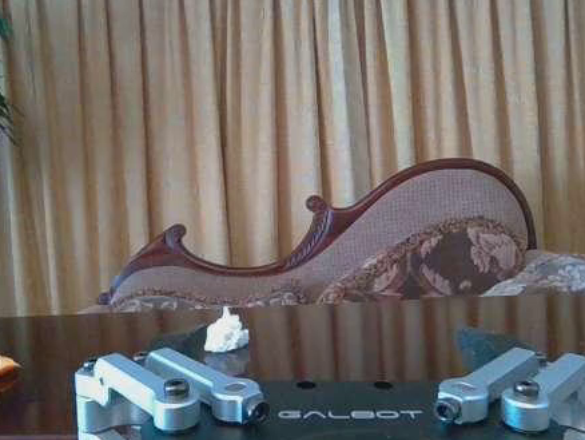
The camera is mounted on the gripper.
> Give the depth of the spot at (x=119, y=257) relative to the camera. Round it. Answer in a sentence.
Along the camera's viewing axis, the spot at (x=119, y=257) is 271 cm out.
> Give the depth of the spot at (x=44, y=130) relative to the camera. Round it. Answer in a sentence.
Along the camera's viewing axis, the spot at (x=44, y=130) is 270 cm out.
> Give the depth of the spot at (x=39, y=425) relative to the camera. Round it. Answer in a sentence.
Along the camera's viewing axis, the spot at (x=39, y=425) is 46 cm out.
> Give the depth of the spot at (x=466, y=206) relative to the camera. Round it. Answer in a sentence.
Along the camera's viewing axis, the spot at (x=466, y=206) is 190 cm out.
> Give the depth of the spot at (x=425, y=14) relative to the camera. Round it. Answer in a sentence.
Along the camera's viewing axis, the spot at (x=425, y=14) is 249 cm out.
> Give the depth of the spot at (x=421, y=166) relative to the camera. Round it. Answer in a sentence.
Along the camera's viewing axis, the spot at (x=421, y=166) is 199 cm out.
